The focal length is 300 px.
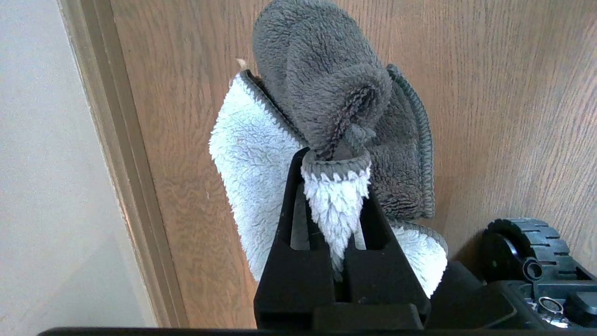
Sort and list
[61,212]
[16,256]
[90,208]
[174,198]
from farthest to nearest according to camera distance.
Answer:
[174,198], [90,208], [61,212], [16,256]

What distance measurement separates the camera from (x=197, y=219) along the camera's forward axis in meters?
0.534

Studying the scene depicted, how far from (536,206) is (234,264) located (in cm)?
54.4

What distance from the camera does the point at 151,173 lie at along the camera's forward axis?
494 millimetres

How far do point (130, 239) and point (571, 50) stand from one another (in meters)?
0.686

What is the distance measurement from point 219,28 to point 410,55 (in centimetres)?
26.2

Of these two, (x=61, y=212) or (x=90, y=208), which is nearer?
(x=61, y=212)

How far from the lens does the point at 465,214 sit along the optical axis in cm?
52.5

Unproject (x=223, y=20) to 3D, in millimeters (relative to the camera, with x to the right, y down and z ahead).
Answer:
(-99, -204, 401)

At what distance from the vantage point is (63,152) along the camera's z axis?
1.108ft

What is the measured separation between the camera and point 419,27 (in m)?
0.404

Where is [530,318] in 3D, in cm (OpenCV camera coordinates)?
(24.3, 15.0, 31.7)

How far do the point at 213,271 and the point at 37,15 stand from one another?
45.7 centimetres

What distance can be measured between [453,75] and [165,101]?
41.6cm

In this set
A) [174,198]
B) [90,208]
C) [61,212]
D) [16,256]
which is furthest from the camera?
[174,198]

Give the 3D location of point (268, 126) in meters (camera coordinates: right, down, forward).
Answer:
(-0.014, -0.023, 0.144)

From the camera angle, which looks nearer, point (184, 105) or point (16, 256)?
point (16, 256)

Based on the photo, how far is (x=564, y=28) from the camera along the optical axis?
1.314 feet

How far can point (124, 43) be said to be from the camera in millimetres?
410

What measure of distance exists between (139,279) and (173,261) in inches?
3.34

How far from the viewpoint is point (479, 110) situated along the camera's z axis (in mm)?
450

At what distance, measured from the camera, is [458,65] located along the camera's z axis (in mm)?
423

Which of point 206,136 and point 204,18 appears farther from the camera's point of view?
point 206,136
